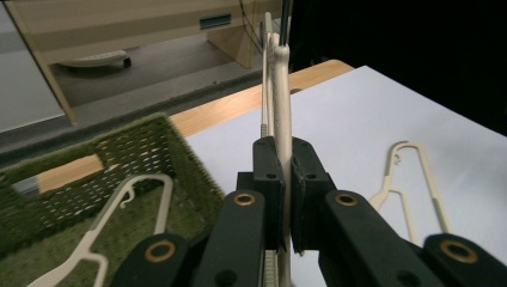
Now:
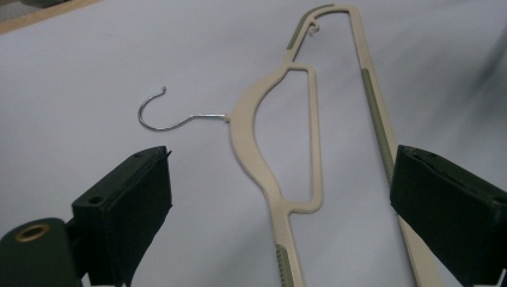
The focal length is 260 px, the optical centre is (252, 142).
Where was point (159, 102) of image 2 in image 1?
hidden
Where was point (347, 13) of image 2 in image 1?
[416, 149]
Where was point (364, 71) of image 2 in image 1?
[434, 199]
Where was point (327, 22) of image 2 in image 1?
[404, 154]
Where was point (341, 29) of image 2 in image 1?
[414, 161]
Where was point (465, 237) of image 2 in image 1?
on the gripper
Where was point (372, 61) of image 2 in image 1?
[437, 192]
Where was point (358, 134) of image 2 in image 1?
hidden
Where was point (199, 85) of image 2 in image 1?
hidden
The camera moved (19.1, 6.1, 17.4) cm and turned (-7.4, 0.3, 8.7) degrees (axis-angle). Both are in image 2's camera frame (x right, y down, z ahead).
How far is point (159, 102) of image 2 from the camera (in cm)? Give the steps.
In image 1: hidden, so can't triangulate
Depth ~ 22.7 cm
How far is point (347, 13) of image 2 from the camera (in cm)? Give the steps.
In image 1: (416, 149)
Lens distortion: small
With the camera's turn undone = (416, 149) rotated by (7.4, -0.3, -8.7) degrees = (413, 90)
Disparity in y = 90 - 13 = 77 px
Pixels from centre = 90 - 142 = -52 px
Depth = (focal length * move down - pixels from centre * move ahead) / disparity = (260 * 6.1 - (-52) * 17.4) / 77 = (1586 - (-904.8)) / 77 = 2490.8 / 77 = 32.3 cm
